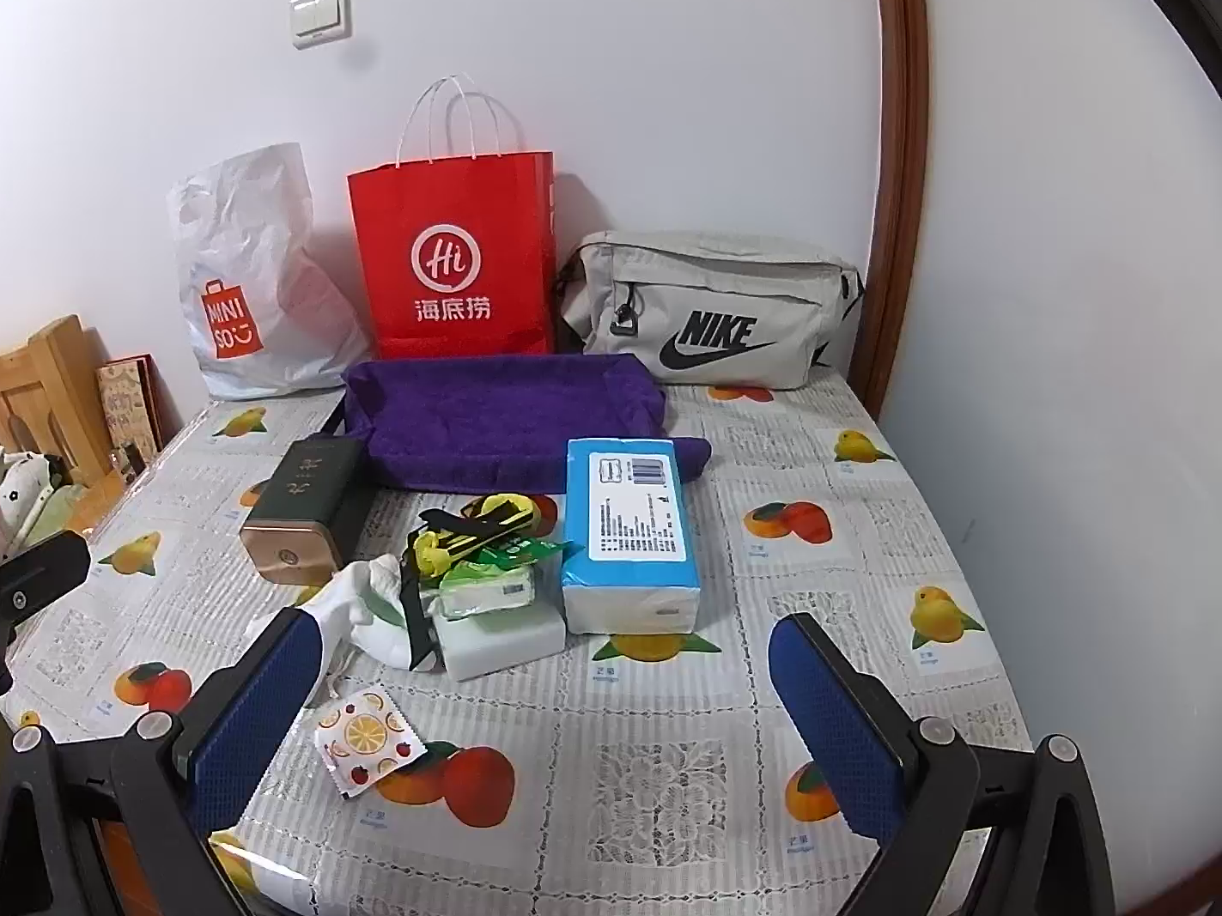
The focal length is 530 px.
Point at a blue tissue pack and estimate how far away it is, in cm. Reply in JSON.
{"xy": [628, 577], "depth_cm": 32.3}
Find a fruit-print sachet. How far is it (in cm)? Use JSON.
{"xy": [365, 740], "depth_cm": 28.4}
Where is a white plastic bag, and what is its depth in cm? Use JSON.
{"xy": [270, 325], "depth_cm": 56.1}
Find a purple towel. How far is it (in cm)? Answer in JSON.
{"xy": [451, 426], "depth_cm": 56.8}
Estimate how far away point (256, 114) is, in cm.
56.8
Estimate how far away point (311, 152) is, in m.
0.610
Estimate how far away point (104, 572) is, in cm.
38.7
